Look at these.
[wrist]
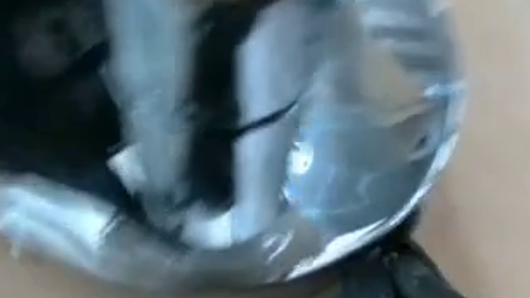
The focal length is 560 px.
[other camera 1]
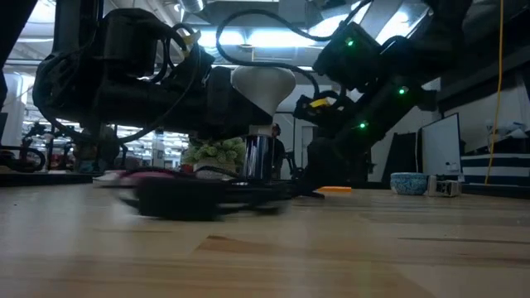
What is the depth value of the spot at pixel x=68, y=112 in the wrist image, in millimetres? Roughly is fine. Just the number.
111
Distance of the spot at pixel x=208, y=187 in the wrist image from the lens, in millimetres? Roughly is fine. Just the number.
104
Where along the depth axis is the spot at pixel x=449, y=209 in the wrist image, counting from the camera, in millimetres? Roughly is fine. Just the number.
116
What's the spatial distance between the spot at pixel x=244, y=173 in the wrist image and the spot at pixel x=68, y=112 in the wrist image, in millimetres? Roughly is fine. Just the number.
35
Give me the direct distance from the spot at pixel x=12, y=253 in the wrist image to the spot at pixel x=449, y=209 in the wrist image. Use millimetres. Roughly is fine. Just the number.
87
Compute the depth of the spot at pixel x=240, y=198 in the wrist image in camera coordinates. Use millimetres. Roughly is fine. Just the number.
104
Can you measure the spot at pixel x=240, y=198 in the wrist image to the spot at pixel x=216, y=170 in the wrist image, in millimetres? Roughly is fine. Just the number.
7
